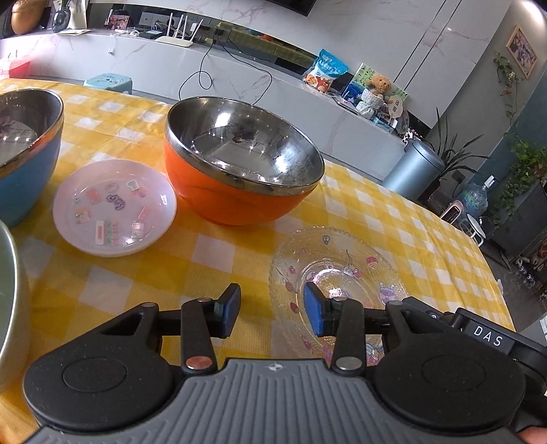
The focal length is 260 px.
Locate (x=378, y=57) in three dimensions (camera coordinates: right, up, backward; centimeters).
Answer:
(62.7, 103.0, -118.7)

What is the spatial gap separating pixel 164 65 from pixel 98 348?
1372mm

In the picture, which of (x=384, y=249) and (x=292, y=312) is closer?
(x=292, y=312)

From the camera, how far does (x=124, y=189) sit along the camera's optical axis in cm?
17.6

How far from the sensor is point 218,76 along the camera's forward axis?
108.4 cm

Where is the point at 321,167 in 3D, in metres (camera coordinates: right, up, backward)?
(0.036, 0.046, -0.186)

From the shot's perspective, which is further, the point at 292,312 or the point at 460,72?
the point at 460,72

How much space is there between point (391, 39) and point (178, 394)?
172.3cm

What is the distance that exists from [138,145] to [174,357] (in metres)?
0.203

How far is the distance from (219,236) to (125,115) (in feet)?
0.676

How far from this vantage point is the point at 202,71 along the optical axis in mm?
1057

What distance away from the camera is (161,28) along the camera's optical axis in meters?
1.001

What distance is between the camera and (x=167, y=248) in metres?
0.166

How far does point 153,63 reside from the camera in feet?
3.239

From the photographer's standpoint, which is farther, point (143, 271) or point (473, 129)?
point (473, 129)

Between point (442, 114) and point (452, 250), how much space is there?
62.99 inches

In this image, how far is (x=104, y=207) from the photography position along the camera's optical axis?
158 millimetres

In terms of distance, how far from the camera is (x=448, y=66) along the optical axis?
3.761 ft

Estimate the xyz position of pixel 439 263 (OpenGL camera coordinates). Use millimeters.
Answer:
(246, -53, -321)

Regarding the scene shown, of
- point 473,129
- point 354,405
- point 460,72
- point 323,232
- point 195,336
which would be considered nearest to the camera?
point 354,405

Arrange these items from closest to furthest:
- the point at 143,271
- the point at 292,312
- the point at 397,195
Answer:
the point at 143,271, the point at 292,312, the point at 397,195

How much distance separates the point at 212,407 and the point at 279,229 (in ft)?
0.618

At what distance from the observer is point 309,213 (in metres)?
0.262
